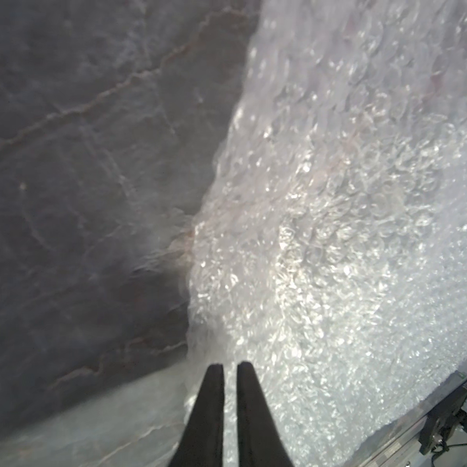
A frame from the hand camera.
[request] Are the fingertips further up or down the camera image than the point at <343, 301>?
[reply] Down.
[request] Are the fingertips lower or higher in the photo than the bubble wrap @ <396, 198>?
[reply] Lower.
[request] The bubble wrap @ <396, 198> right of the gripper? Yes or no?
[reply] Yes.
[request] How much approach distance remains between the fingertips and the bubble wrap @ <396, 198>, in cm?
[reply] 4.7
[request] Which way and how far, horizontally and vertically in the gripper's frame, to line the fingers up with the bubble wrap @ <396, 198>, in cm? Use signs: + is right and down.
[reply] [7.7, -4.7]
